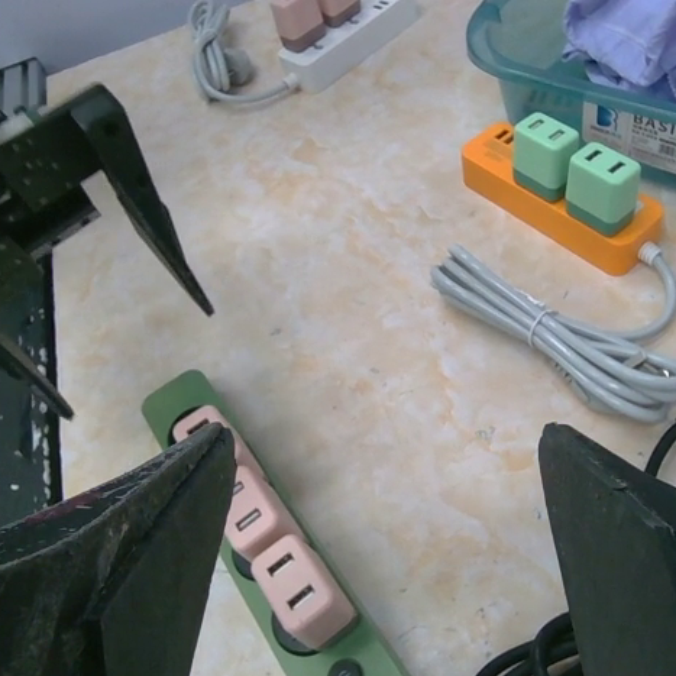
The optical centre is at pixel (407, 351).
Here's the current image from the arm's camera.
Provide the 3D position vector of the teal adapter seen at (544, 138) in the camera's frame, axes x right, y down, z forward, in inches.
(3.5, -5.4, 15.9)
